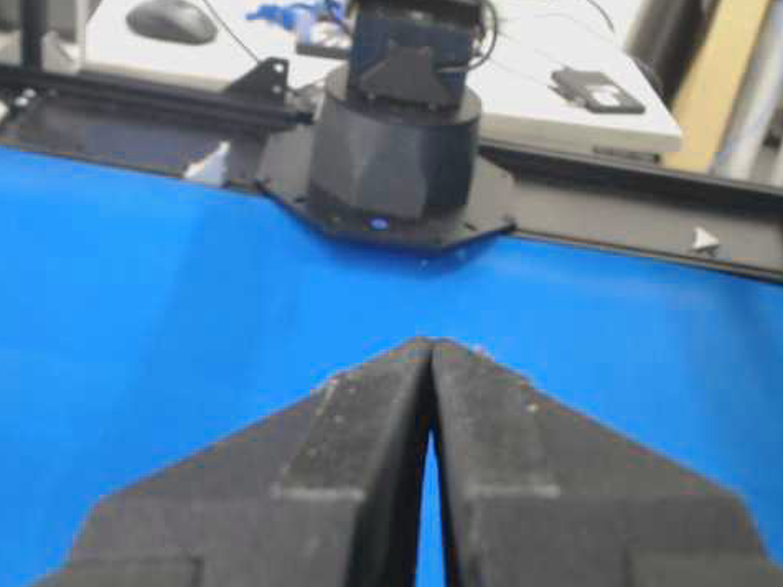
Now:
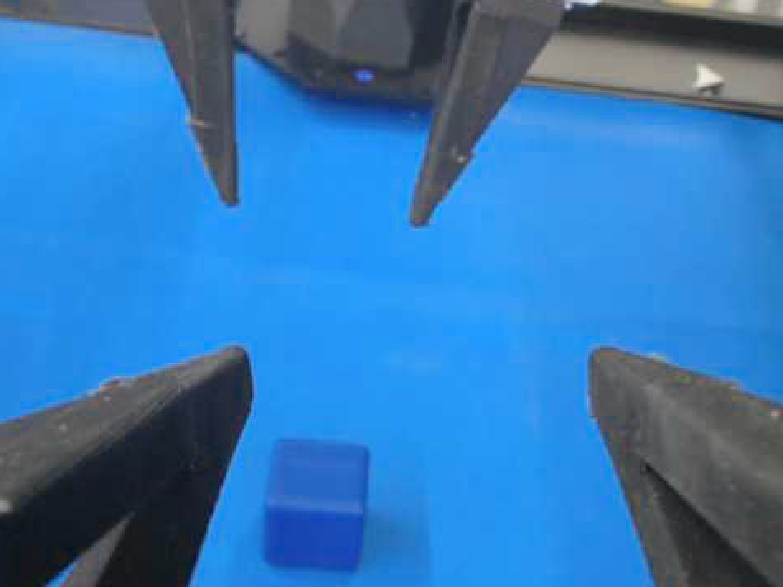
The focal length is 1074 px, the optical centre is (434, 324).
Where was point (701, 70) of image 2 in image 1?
[698, 231]
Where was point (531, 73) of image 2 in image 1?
[535, 227]
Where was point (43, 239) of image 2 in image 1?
[65, 365]
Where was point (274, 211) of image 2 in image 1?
[288, 348]
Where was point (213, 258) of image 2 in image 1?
[227, 390]
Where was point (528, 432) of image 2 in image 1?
hidden
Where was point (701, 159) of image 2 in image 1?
[698, 316]
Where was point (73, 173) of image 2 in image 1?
[97, 304]
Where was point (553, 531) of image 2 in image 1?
out of view
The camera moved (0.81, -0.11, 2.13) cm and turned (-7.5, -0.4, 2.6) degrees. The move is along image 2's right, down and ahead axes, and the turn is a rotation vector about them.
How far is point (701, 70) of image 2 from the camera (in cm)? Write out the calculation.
Same point in image 1: (698, 231)
Lens distortion: small
Without the rotation = (698, 231) rotated by (7.5, 0.4, -2.6) degrees = (704, 74)
Disparity in y = 74 - 70 = 4 px, too small to triangulate
Estimated depth: about 83.7 cm
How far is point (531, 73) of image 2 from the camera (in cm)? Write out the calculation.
Same point in image 1: (535, 227)
Lens distortion: small
Without the rotation = (535, 227) rotated by (7.5, 0.4, -2.6) degrees = (537, 78)
Disparity in x = 537 - 531 = 6 px, too small to triangulate
Estimated depth: about 79.3 cm
